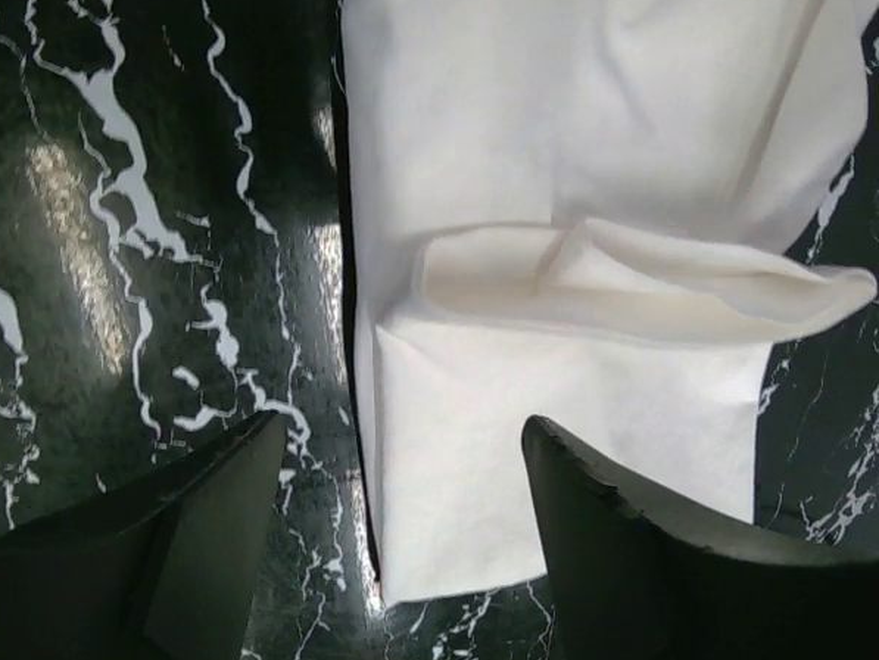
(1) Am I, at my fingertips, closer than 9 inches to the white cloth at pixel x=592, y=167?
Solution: Yes
